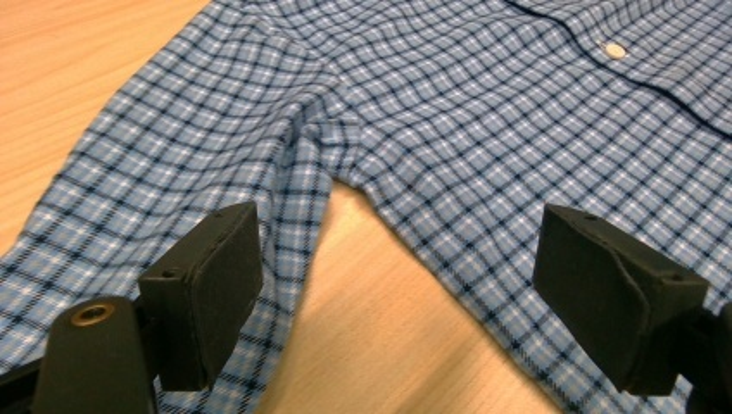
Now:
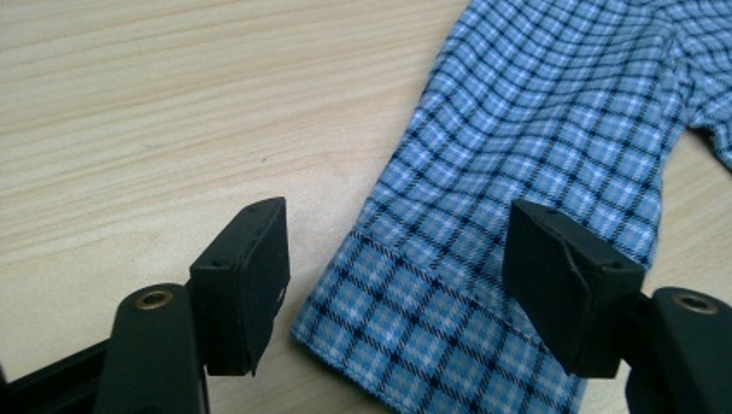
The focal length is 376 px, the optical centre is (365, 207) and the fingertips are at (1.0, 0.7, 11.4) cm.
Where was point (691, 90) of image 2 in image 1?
[346, 150]
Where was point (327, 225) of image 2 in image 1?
out of view
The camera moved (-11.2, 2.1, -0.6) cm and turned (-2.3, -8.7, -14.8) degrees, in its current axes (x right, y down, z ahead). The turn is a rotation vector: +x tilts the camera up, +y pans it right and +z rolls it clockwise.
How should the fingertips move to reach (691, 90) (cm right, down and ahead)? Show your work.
In image 1: (346, 150)
Lens distortion: small
Corrected for the turn = (346, 150) rotated by (2.3, 8.7, 14.8) degrees = (420, 139)
Shift in x = 420 − 691 = -271 px
Pixels from centre = 420 − 365 = 55 px
Depth = (focal length × move right − pixels from centre × move ahead) / shift = (376 × (-11.2) − 55 × (-0.6)) / (-271) = (-4211.2 − (-33)) / (-271) = -4178.2 / (-271) = 15.4 cm
Right of the camera = (x − centre x) × depth / focal length = (691 − 365) × 15.4 / 376 = 13.4 cm
Down from the camera = (y − centre y) × depth / focal length = (90 − 207) × 15.4 / 376 = -4.8 cm
From the fingertips = (right, down, depth) − fingertips = (13.4, -4.8, 15.4) − (1.0, 0.7, 11.4) = (12.4, -5.5, 4.0) cm
Between the fingers? no
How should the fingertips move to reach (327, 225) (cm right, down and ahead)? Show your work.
In image 1: out of view, so can't triangulate
Depth ≈ 12.3 cm
Right of the camera = (x − centre x) × depth / focal length = (327 − 365) × 12.3 / 376 = -1.2 cm
Down from the camera = (y − centre y) × depth / focal length = (225 − 207) × 12.3 / 376 = 0.6 cm
From the fingertips = (right, down, depth) − fingertips = (-1.2, 0.6, 12.3) − (1.0, 0.7, 11.4) = (-2.2, -0.1, 0.9) cm
Between the fingers? maybe
